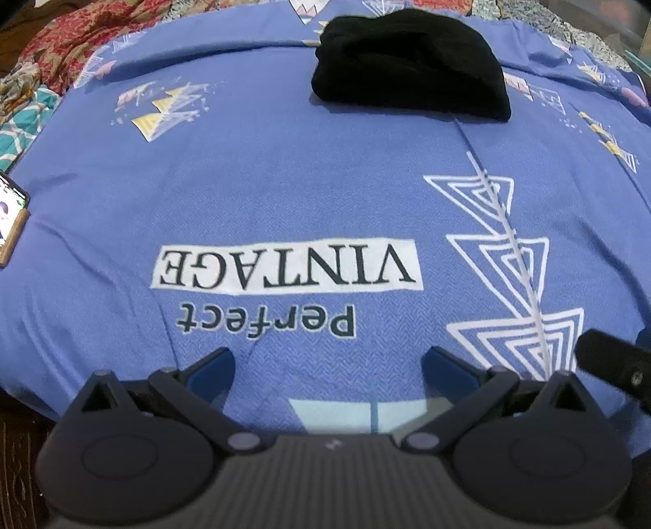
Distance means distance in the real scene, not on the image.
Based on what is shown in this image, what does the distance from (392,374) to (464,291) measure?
6.7cm

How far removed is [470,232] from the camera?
0.636 feet

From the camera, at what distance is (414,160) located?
23.4cm

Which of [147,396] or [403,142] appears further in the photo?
[403,142]

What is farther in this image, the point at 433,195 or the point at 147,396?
the point at 433,195

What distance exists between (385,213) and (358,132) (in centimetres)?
10.6

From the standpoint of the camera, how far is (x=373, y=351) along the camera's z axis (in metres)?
0.15

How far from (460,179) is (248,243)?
0.559 ft

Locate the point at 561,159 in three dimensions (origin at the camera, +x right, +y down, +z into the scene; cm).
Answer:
(24.1, -13.1, 23.7)

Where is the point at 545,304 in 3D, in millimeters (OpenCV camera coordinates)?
(138, 14, 164)

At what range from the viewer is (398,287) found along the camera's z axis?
0.17 metres

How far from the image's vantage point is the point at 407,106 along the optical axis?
0.900 ft

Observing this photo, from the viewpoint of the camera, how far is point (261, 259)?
18.7cm

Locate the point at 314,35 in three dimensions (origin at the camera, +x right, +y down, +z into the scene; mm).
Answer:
(-35, -426, 397)

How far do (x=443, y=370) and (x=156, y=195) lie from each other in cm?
24.6

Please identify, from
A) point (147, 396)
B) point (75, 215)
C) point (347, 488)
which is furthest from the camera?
point (75, 215)

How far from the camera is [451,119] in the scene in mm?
269

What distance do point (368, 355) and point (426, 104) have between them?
0.26 meters

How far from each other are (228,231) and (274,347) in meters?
0.09

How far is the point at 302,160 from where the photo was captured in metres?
0.23

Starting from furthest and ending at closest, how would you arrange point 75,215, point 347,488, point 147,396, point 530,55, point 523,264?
point 530,55, point 75,215, point 523,264, point 147,396, point 347,488

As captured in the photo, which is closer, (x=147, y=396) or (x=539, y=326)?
(x=147, y=396)

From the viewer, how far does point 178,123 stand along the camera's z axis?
10.76 inches
